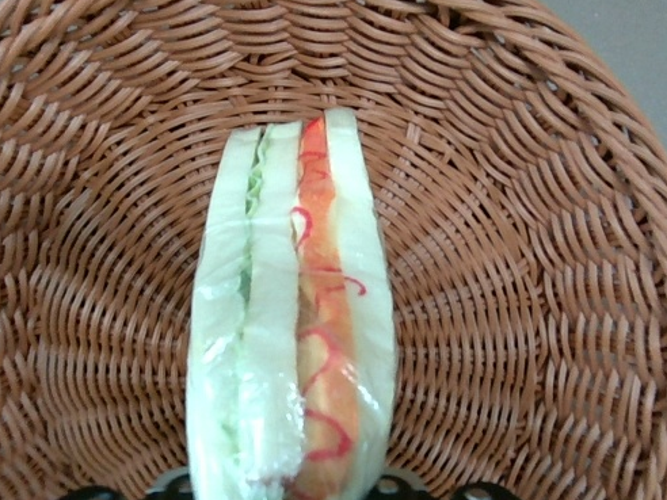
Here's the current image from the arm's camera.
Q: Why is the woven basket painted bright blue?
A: It isn't blue; it's brown.
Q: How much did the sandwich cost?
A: I can't tell its price from the photo.
Q: How far from the camera would you say the sandwich seen at column 292, row 377 is in metres?
A: 0.124
Q: Is the basket seen at column 548, row 214 less than 0.4 metres out from the lens?
A: Yep.
Q: How far does the camera sit from the point at column 225, row 260 in metres?
A: 0.146
Q: Which is farther out, the point at column 563, row 84 or the point at column 160, row 156?
A: point at column 160, row 156
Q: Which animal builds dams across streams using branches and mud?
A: Beavers build dams across streams with branches and mud.
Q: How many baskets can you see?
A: There is one basket.
